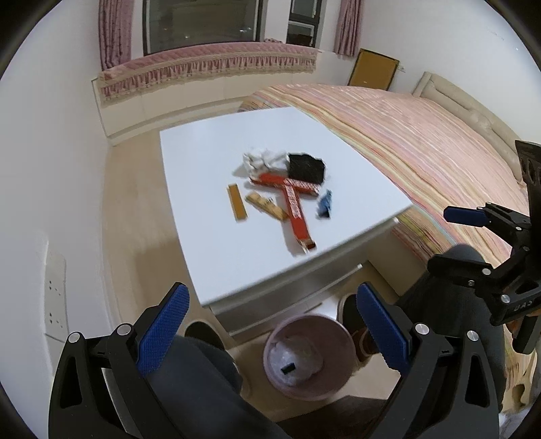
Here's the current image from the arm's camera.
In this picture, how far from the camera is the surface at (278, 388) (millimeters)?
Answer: 329 millimeters.
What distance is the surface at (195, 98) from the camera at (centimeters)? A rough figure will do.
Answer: 134 centimeters.
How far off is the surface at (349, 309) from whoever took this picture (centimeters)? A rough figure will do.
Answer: 63 centimeters.
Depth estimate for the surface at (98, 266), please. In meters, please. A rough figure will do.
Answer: 0.56 meters.
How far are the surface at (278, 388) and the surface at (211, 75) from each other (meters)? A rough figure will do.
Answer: 1.84 meters.
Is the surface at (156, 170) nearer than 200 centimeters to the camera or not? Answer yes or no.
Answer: Yes.
